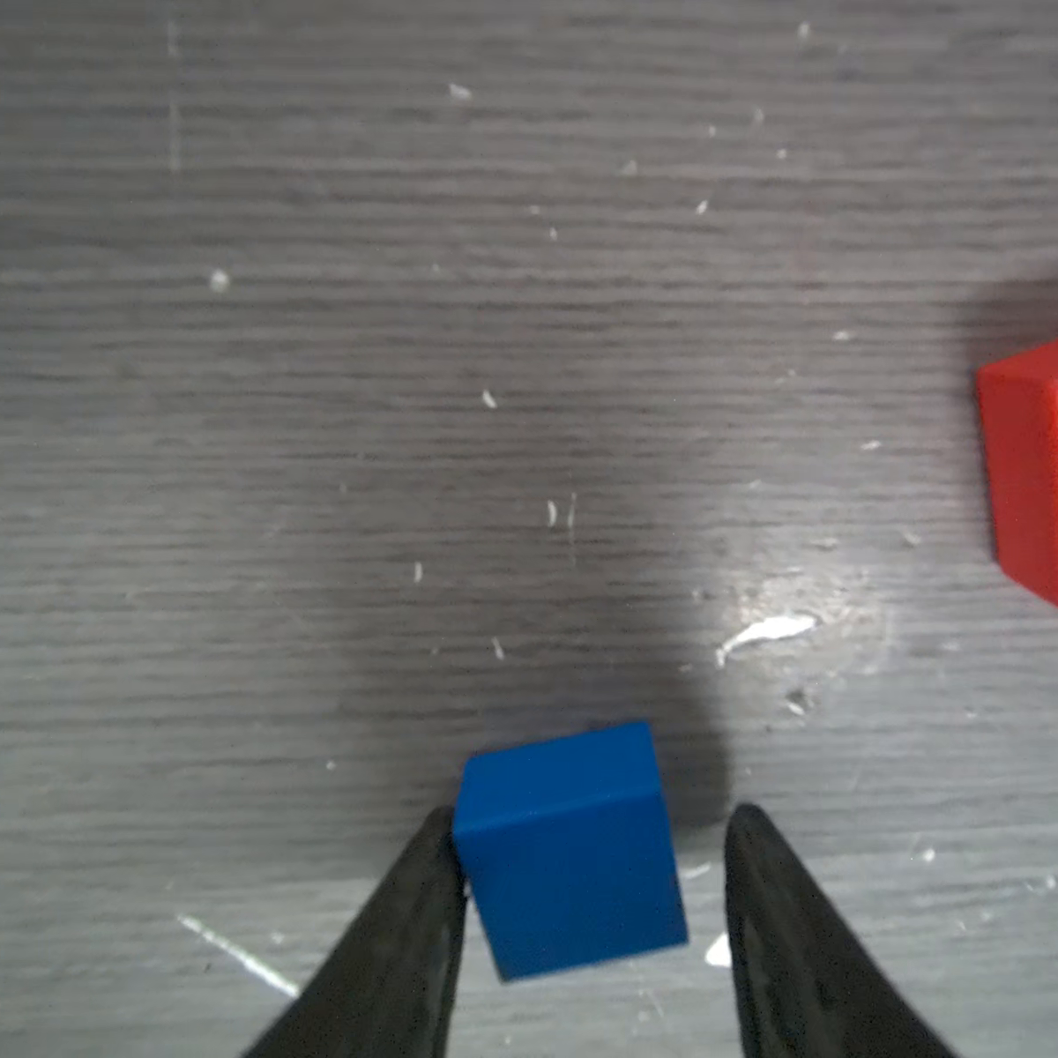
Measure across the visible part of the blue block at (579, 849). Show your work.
Physical span: about 2.8 cm
Opposite edges: (465, 873), (669, 831)
Span in the image = sqrt((669 - 465)^2 + (873 - 831)^2) = 208 px
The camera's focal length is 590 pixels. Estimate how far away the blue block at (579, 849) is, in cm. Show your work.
Distance from the camera = focal length * physical span / span in the image = 590 * 2.8 / 208 = 7.9 cm
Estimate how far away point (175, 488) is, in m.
0.079
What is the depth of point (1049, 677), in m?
0.095
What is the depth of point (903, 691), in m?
0.094
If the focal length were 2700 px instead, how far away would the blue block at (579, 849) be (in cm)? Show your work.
Distance from the camera = focal length * physical span / span in the image = 2700 * 2.8 / 208 = 36.3 cm
